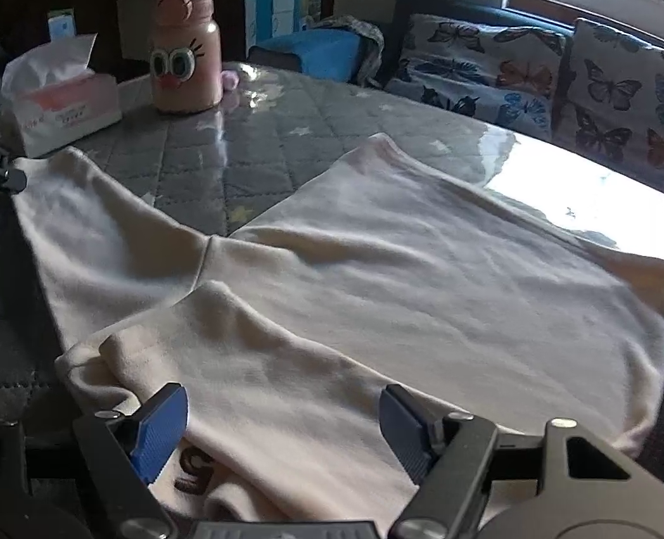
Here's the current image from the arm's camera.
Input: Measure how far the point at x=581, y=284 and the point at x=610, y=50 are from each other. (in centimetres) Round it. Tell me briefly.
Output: It's about 150 cm.
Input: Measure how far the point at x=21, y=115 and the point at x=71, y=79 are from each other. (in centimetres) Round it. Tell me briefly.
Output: It's about 8 cm.
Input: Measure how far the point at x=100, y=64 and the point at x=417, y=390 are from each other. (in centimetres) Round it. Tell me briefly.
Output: It's about 331 cm.
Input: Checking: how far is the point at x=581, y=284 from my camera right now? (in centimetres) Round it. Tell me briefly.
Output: Close to 29 cm.
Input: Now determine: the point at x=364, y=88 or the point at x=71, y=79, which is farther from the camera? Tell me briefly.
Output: The point at x=364, y=88 is deeper.
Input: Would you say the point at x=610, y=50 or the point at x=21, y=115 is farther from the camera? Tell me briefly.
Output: The more distant is the point at x=610, y=50.
